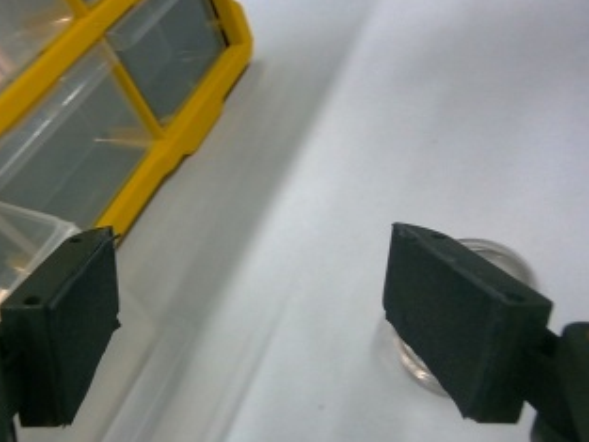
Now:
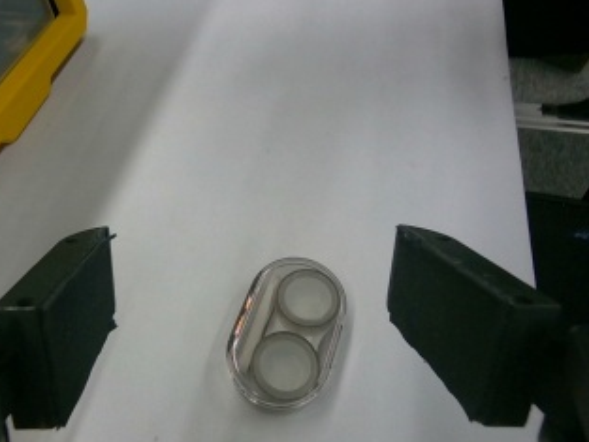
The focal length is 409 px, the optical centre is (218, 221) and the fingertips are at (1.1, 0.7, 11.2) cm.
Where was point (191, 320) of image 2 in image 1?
[355, 302]
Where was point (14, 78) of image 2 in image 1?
[194, 100]
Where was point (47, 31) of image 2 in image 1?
[220, 60]
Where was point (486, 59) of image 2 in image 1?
out of view
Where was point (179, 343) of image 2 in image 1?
[343, 322]
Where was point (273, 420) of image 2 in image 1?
[436, 395]
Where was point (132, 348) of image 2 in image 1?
[297, 325]
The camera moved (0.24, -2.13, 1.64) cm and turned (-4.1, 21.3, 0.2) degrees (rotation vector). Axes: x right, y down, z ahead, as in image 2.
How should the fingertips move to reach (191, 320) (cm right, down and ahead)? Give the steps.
In image 1: (355, 302)
Lens distortion: small
Corrected for the turn = (355, 302) rotated by (4.1, -21.3, -0.2) degrees = (198, 268)
Disparity in y = 268 − 320 = -52 px
Pixels from centre = 268 − 221 = 47 px
Depth = (focal length × move down − pixels from centre × move ahead) / disparity = (409 × (-2.13) − 47 × 1.64) / (-52) = (-871.17 − 77.08) / (-52) = -948.25 / (-52) = 18.2 cm
Right of the camera = (x − centre x) × depth / focal length = (191 − 218) × 18.2 / 409 = -1.2 cm
Down from the camera = (y − centre y) × depth / focal length = (320 − 221) × 18.2 / 409 = 4.4 cm
Offset = (right, down, depth) − fingertips = (-1.2, 4.4, 18.2) − (1.1, 0.7, 11.2) = (-2.3, 3.7, 7.0) cm
Would closing now pinch that exact spot? no
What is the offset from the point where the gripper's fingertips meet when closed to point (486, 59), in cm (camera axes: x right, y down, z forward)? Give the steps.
In image 1: out of view, so can't triangulate
Depth by eye ≈ 26.9 cm
Right of the camera ≈ 17.9 cm
Down from the camera ≈ -10.8 cm
Offset = (right, down, depth) − fingertips = (17.9, -10.8, 26.9) − (1.1, 0.7, 11.2) = (16.8, -11.5, 15.7) cm
Would closing now pinch that exact spot? no
